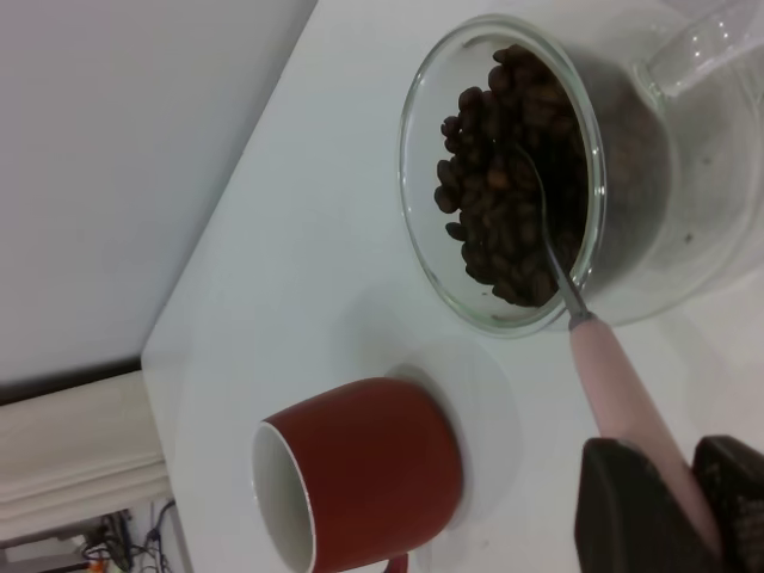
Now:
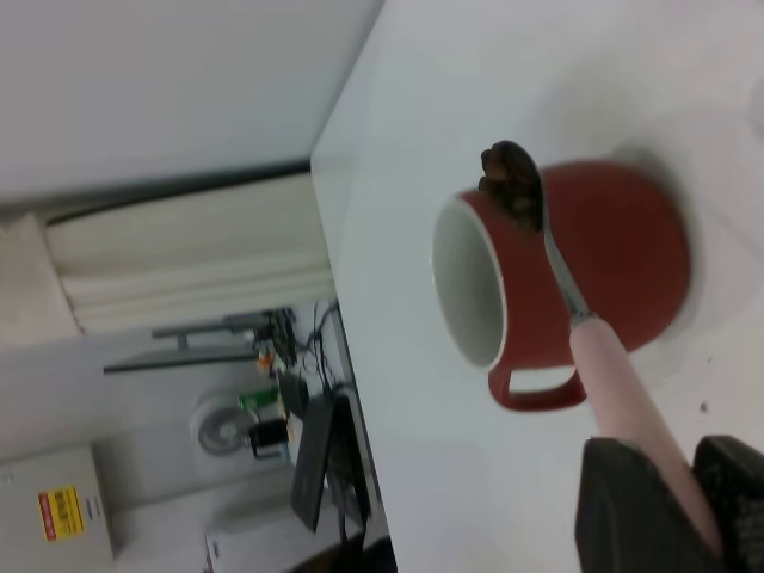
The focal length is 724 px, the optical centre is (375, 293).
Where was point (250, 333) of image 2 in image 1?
[79, 538]
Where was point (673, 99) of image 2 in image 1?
[431, 333]
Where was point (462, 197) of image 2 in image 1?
[273, 423]
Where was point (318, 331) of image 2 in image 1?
[155, 530]
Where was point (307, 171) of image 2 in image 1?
[138, 369]
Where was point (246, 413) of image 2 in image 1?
out of view
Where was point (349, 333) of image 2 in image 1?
[187, 533]
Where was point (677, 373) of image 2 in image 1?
[467, 556]
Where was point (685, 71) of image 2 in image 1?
[436, 312]
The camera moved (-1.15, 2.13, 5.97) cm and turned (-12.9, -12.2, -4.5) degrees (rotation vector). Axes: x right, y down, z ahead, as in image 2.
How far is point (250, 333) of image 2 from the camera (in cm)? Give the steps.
In image 1: (79, 538)
Lens distortion: small
Corrected for the turn = (79, 538) rotated by (12.9, 12.2, 4.5) degrees = (246, 342)
Shift in y = 342 - 333 = 9 px, too small to triangulate
Estimated depth ≈ 205.0 cm
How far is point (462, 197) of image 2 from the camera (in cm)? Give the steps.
In image 1: (273, 423)
Lens distortion: small
Corrected for the turn = (273, 423) rotated by (12.9, 12.2, 4.5) degrees = (425, 256)
Shift in y = 256 - 197 = 59 px
Pixels from centre = 256 - 293 = -37 px
Depth = (focal length * move down - pixels from centre * move ahead) / shift = (724 * 2.13 - (-37) * 5.97) / 59 = (1542.12 - (-220.89)) / 59 = 1763.01 / 59 = 29.9 cm
